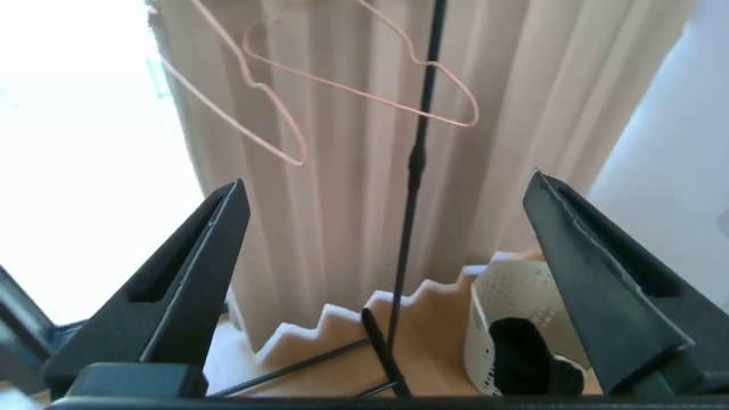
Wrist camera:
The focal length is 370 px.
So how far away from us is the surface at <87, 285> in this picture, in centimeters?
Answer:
approx. 119.3 cm
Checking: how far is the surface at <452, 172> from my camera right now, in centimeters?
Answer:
approx. 111.6 cm
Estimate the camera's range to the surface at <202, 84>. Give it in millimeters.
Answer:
approx. 700 mm
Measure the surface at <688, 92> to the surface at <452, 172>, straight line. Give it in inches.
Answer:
approx. 29.0 in
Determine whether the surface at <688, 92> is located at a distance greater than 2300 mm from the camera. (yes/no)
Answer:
no
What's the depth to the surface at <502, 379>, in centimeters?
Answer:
approx. 90.2 cm
